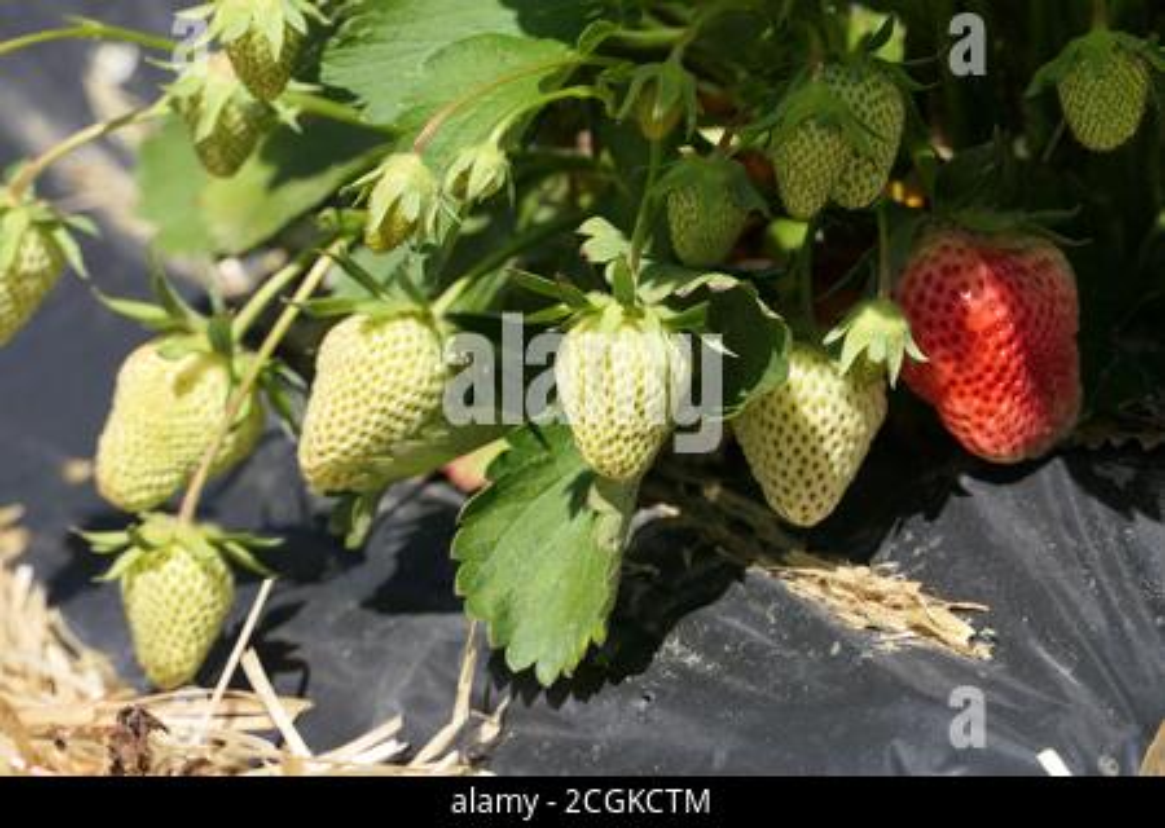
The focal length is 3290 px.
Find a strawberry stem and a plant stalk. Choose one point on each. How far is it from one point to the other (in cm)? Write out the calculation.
Strawberry stem: at (255, 379), depth ≈ 63.2 cm
Plant stalk: at (645, 208), depth ≈ 57.8 cm
Offset in the image plane ≈ 8.0 cm
Depth offset = 63.2 − 57.8 = 5.4 cm
Straight-line distance = √(offset in the image plane² + depth offset²) = √(8.0² + 5.4²) = 9.7 cm
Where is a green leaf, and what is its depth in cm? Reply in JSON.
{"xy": [544, 552], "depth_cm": 59.6}
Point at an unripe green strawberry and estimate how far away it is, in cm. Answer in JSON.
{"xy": [177, 588], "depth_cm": 61.9}
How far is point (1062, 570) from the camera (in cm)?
58.9
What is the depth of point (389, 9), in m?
0.624
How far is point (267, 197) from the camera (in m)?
0.703
